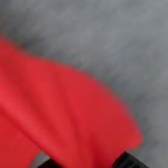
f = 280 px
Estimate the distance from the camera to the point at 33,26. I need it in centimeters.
approx. 25.8 cm
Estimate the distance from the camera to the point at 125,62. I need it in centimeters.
approx. 30.1 cm
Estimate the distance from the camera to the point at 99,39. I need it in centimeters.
approx. 28.8 cm
